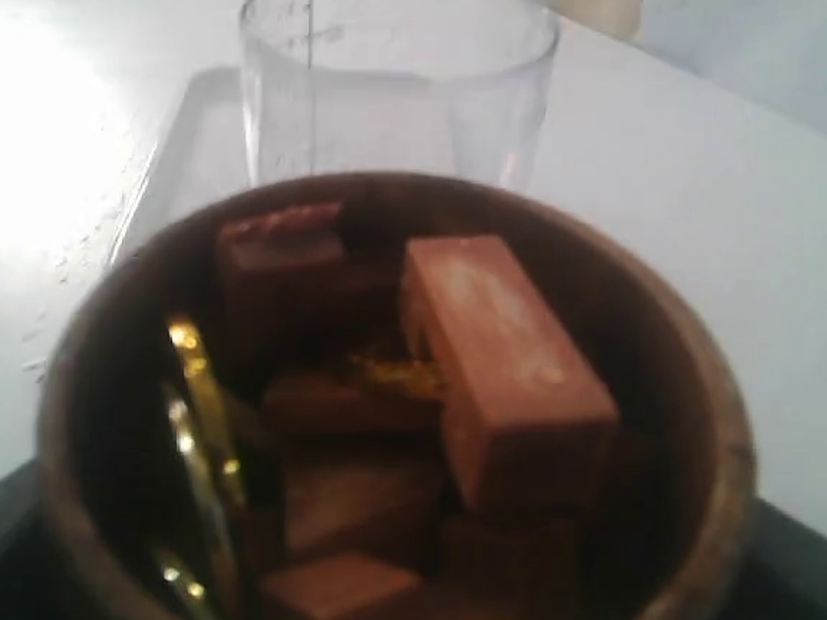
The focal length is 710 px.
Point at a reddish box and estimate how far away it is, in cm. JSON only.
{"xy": [349, 604], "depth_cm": 6.2}
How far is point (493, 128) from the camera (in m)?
0.19
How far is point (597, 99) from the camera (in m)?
0.53
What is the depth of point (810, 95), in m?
0.50
